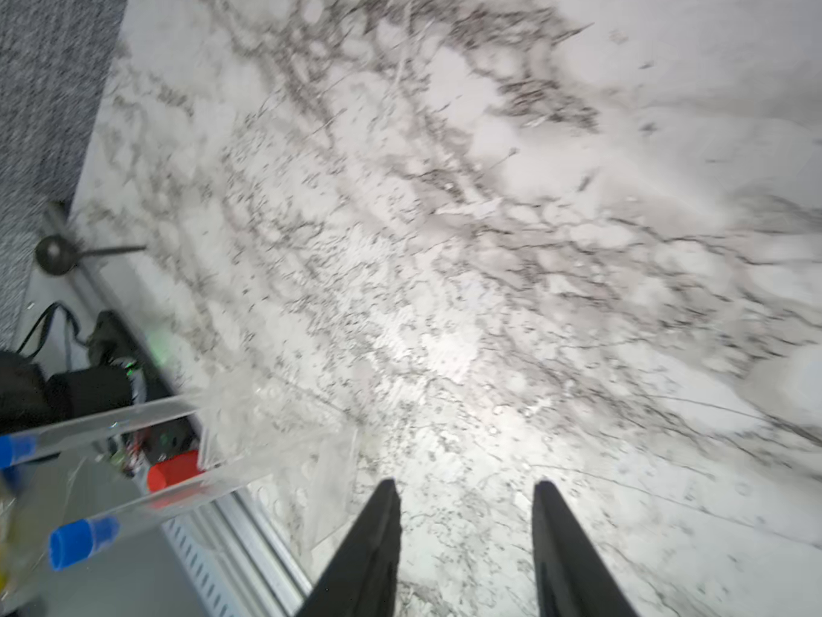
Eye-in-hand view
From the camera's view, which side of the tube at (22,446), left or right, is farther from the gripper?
left
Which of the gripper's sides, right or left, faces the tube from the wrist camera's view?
left
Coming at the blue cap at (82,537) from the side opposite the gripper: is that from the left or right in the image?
left
